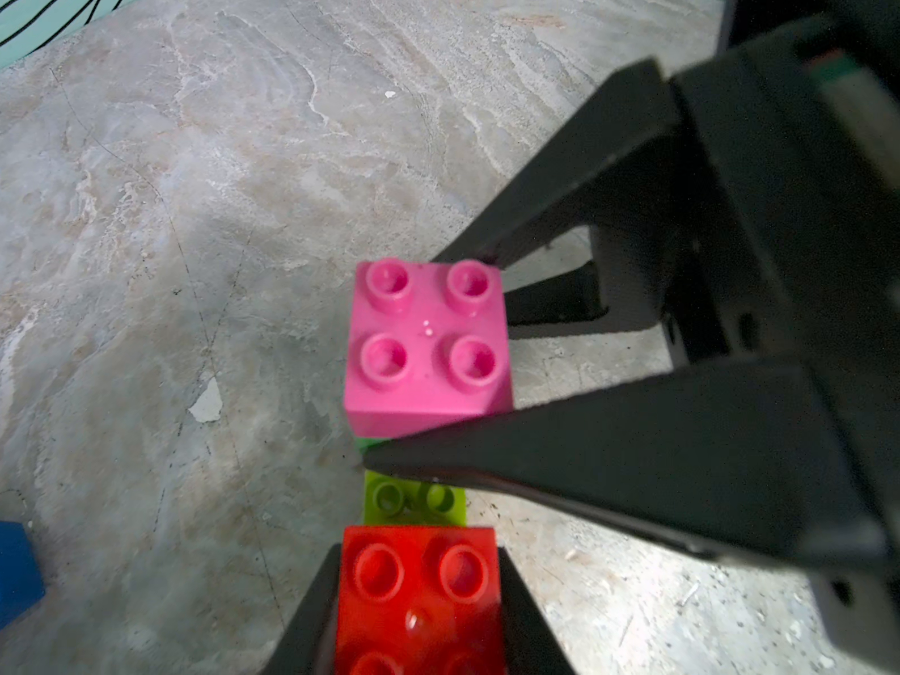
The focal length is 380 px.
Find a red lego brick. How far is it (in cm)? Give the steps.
Location: (418, 588)
Edges: (339, 600), (499, 600)
Size in pixels = 499 - 339 = 160 px
True size ≈ 3.2 cm
Depth = focal length * true size / size in pixels = 380 * 3.2 / 160 = 7.6 cm
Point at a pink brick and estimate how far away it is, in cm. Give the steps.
Location: (430, 366)
Edges: (428, 264), (428, 429)
Size in pixels = 429 - 264 = 165 px
True size ≈ 3.3 cm
Depth = focal length * true size / size in pixels = 380 * 3.3 / 165 = 7.6 cm
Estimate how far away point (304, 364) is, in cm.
19.5
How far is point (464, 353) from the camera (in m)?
0.077
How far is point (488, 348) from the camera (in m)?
0.076
